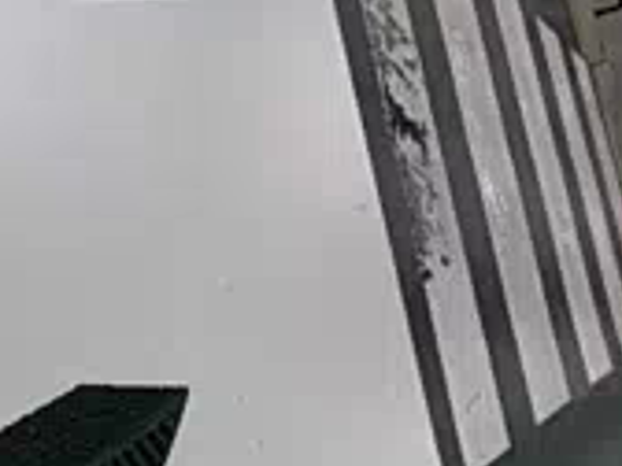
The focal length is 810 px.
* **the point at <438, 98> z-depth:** 3.028 m
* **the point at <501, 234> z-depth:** 3.257 m
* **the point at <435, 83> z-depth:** 3.040 m
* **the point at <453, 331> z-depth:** 2.604 m
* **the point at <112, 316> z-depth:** 0.406 m
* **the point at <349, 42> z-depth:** 2.486 m
